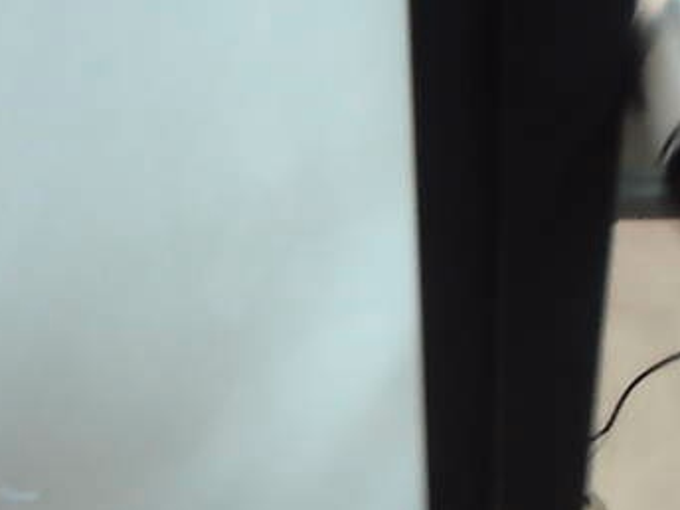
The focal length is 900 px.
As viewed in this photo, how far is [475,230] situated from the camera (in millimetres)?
168

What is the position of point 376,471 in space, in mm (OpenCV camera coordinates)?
(9, 52, 214)

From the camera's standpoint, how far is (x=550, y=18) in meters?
0.14

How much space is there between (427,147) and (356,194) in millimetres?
21

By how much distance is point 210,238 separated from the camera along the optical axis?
0.619 ft

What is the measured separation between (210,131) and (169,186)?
0.051 feet

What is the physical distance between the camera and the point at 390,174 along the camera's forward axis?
175mm

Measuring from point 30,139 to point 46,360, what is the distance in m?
0.06

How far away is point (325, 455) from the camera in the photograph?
21.4cm

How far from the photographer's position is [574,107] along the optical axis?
0.466 feet

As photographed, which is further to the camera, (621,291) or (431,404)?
(621,291)

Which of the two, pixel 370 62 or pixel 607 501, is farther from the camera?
pixel 607 501

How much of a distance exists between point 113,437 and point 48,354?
26mm

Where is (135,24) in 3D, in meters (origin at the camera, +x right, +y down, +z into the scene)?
(-0.036, -0.041, 0.169)

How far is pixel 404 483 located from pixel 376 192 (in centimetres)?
7.8

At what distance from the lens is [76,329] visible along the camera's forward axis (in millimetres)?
206

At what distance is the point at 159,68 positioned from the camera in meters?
0.17

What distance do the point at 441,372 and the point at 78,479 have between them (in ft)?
0.33

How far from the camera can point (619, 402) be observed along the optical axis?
1372 mm

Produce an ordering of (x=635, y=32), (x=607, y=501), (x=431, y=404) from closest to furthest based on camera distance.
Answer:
(x=635, y=32), (x=431, y=404), (x=607, y=501)

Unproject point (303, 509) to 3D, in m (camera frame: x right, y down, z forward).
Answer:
(-0.009, 0.063, 0.224)

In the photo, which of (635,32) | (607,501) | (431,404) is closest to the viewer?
(635,32)

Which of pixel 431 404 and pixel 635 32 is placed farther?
pixel 431 404
